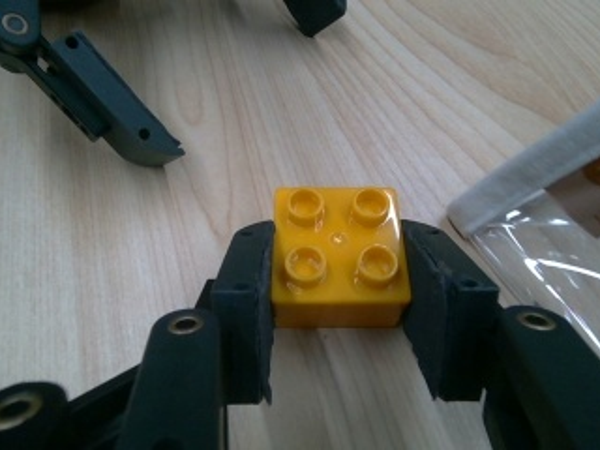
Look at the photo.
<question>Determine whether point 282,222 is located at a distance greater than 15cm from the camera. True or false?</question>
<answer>False</answer>
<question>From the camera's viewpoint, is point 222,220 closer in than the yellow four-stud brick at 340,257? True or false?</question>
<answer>False</answer>
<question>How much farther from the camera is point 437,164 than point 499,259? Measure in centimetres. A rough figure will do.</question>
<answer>~2cm</answer>
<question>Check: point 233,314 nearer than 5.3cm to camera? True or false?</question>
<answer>False</answer>
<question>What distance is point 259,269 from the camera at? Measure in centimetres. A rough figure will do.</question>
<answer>~7cm</answer>
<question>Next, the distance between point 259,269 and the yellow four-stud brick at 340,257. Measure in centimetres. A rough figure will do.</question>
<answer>~2cm</answer>
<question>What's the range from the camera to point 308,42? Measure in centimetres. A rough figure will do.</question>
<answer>~17cm</answer>
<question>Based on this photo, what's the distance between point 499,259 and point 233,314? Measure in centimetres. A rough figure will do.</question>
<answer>~8cm</answer>
